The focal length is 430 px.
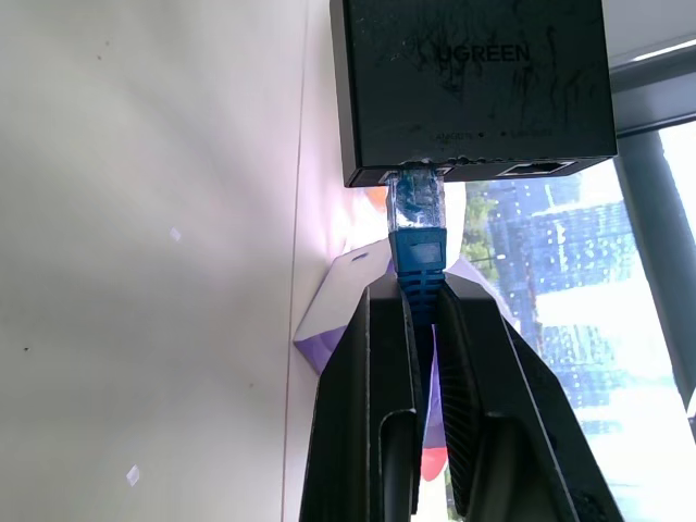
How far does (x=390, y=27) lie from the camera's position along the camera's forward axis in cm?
7.8

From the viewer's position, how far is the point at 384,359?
0.068 m

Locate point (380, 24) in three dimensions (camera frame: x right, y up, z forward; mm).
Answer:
(7, 43, 77)

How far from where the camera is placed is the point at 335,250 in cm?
33.1

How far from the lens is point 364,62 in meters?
0.077

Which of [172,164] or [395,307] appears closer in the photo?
[395,307]

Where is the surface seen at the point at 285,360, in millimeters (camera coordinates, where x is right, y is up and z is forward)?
(-32, -56, 243)

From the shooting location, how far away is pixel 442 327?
8.2 cm

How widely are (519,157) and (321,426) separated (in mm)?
59

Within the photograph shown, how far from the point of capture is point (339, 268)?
0.979 feet

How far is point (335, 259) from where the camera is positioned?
1.067ft

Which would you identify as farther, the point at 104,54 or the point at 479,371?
the point at 104,54

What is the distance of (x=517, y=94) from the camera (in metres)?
0.079

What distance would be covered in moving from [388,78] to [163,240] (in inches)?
4.86

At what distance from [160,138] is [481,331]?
153 millimetres

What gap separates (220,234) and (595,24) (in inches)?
6.57

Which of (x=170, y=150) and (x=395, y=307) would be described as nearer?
(x=395, y=307)

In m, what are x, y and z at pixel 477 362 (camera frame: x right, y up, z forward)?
(0.021, -0.015, 0.065)

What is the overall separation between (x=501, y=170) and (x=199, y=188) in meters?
0.145

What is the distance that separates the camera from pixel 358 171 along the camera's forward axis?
81mm

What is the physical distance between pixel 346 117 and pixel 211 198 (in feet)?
0.439
